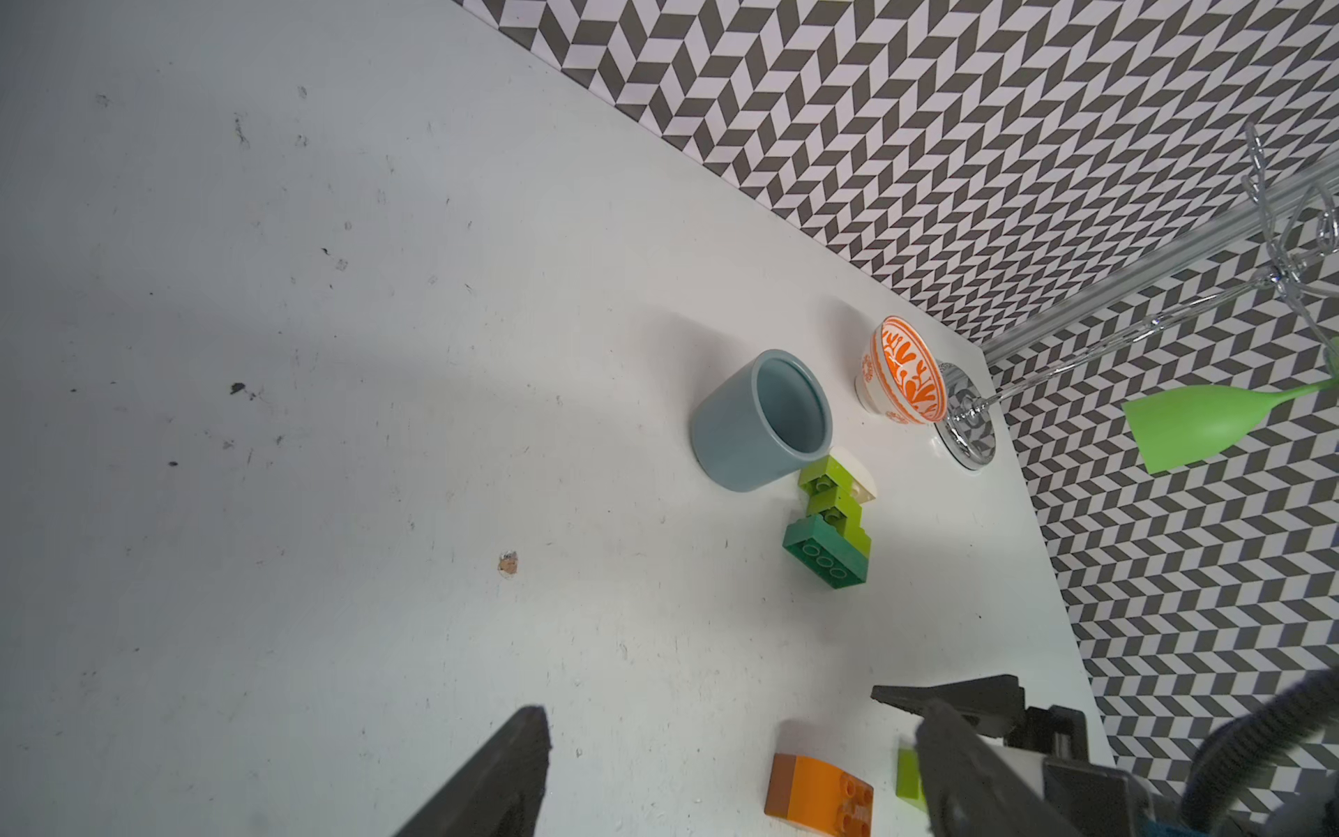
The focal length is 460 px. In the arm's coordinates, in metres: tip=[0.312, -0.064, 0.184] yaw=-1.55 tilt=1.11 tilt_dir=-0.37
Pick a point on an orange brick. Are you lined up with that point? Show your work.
Orange brick: pixel (820, 797)
Spot straight below the gripper: (487, 721)
Offset right in the image ≈ 0.187 m
Offset up in the image ≈ -0.036 m
Image right, in the arm's axes = (cos(yaw), sin(yaw)) = (cos(-1.55), sin(-1.55)) = (0.021, -1.000)
Image up, in the arm's axes = (-sin(yaw), cos(yaw)) = (1.000, 0.021)
Move = offset right · image right + offset up · image up = 0.187 · (0.021, -1.000) + (-0.036) · (1.000, 0.021) = (-0.032, -0.188) m
New position = tip + move = (0.312, -0.064) + (-0.032, -0.188) = (0.280, -0.252) m
Distance to move = √((-0.032)² + (-0.188)²) = 0.191 m
Lined up (within 0.02 m)? 0.191 ≥ 0.02, so no
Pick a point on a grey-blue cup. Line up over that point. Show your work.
Grey-blue cup: pixel (760, 428)
Spot straight below the gripper: (487, 721)
Offset right in the image ≈ 0.112 m
Offset up in the image ≈ 0.152 m
Image right, in the arm's axes = (cos(yaw), sin(yaw)) = (cos(-1.55), sin(-1.55)) = (0.021, -1.000)
Image up, in the arm's axes = (-sin(yaw), cos(yaw)) = (1.000, 0.021)
Move = offset right · image right + offset up · image up = 0.112 · (0.021, -1.000) + 0.152 · (1.000, 0.021) = (0.154, -0.109) m
New position = tip + move = (0.312, -0.064) + (0.154, -0.109) = (0.466, -0.173) m
Distance to move = √(0.154² + (-0.109)²) = 0.189 m
Already lined up (within 0.02 m)? 0.189 ≥ 0.02, so no
